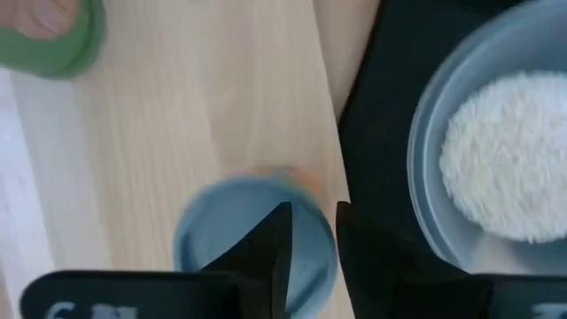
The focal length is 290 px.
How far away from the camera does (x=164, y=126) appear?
17.4 cm

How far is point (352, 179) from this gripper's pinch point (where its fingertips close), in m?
0.090

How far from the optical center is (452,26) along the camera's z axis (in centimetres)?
17.7

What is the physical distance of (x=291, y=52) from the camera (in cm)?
16.1

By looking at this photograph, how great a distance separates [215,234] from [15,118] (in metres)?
0.229

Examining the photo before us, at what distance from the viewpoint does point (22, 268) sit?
24.5 cm

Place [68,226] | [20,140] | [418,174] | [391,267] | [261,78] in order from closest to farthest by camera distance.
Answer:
[391,267] → [418,174] → [261,78] → [68,226] → [20,140]

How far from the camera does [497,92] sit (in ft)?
0.546

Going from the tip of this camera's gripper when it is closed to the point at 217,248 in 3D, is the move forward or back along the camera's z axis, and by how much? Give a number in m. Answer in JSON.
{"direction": "forward", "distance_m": 0.025}

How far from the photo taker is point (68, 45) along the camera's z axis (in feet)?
0.516

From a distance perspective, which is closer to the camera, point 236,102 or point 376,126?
point 236,102

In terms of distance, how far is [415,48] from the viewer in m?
0.181

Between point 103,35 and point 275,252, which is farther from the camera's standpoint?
point 103,35

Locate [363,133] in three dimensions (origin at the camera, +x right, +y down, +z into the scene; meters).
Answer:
(0.051, -0.019, 0.190)

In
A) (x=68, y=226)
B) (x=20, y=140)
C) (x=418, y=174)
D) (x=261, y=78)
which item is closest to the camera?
(x=418, y=174)

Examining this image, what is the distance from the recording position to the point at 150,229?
0.180m

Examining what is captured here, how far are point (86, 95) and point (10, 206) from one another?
0.150m

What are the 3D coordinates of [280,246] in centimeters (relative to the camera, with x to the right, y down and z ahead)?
(-0.1, 2.1, 7.1)

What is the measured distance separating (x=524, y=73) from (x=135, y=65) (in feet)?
0.756

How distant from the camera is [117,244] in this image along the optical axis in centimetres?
18.3

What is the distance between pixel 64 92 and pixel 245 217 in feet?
0.489

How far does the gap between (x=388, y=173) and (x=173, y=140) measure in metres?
0.138

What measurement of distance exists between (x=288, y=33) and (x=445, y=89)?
8.7 cm

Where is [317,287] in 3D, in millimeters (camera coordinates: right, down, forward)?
(14, 56, 129)

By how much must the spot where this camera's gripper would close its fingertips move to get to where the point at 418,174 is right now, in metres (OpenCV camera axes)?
(0.055, -0.013, 0.031)

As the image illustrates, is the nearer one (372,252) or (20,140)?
(372,252)

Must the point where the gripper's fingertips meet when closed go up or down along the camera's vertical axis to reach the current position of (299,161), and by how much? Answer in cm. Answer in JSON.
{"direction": "up", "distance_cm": 2.0}
